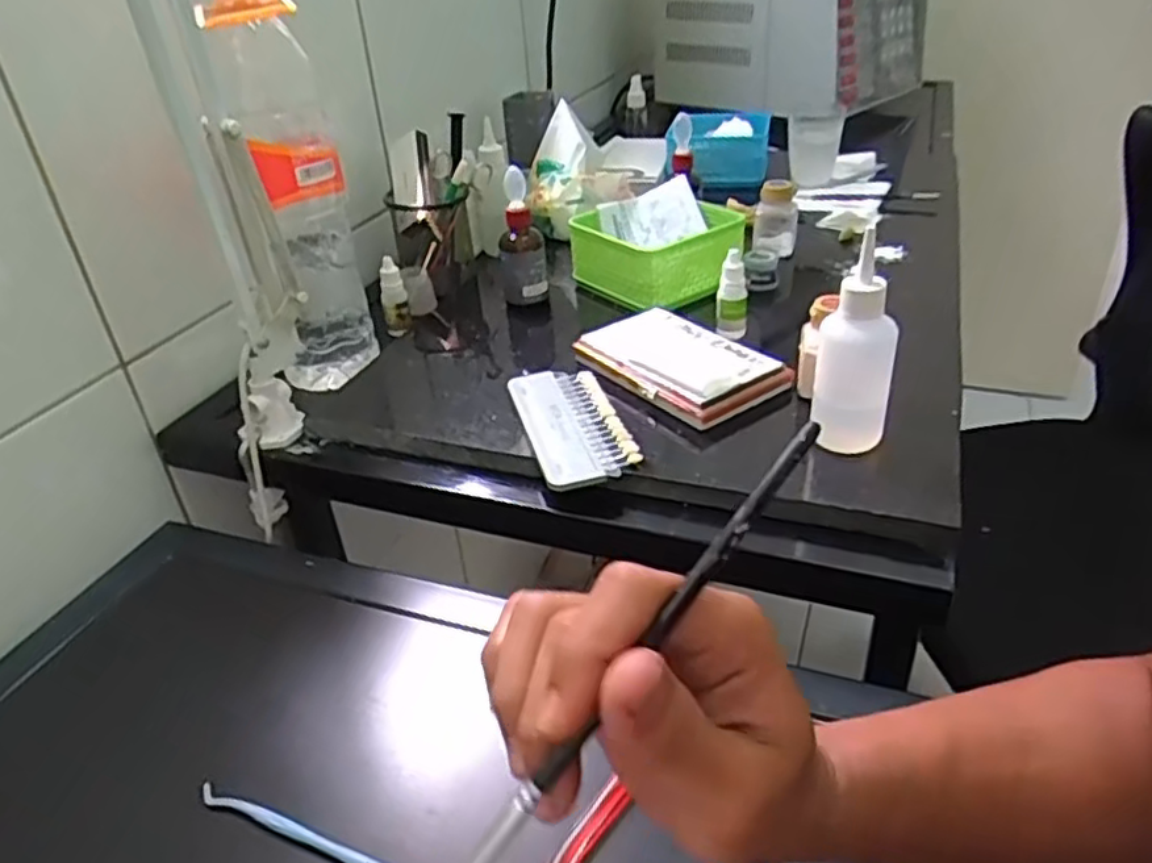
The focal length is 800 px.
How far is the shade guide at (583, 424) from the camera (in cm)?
58.3
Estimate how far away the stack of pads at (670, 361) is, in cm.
63.4
